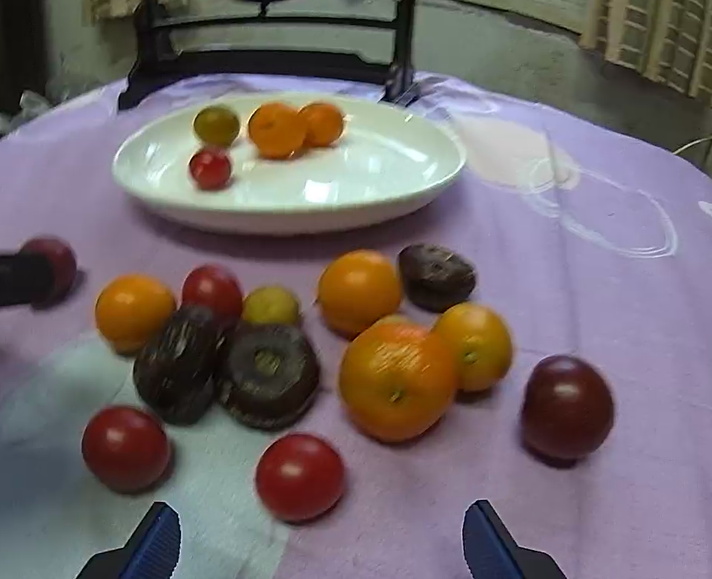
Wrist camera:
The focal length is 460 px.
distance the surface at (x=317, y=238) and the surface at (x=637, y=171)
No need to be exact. 38 centimetres or so.
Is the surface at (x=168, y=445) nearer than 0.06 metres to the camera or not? no
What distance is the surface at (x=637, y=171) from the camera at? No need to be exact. The camera is 43 centimetres from the surface at (x=637, y=171).
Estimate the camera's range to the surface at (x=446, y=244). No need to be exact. 28 centimetres from the camera.
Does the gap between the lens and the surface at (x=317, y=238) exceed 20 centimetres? yes
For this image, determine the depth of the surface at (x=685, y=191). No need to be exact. Roughly 41 centimetres.
